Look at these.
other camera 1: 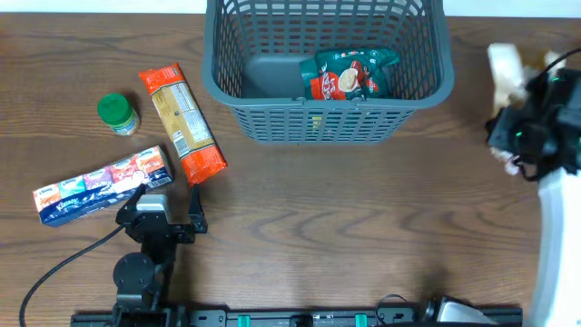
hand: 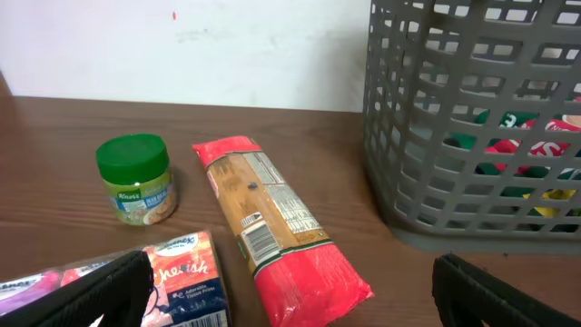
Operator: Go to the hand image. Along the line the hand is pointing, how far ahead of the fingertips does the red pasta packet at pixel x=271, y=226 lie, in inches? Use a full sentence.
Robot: Only counting the approach direction, the red pasta packet at pixel x=271, y=226 is forward of the fingertip plane by 6.4 inches.
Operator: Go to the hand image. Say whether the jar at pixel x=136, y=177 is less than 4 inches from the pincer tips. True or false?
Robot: false
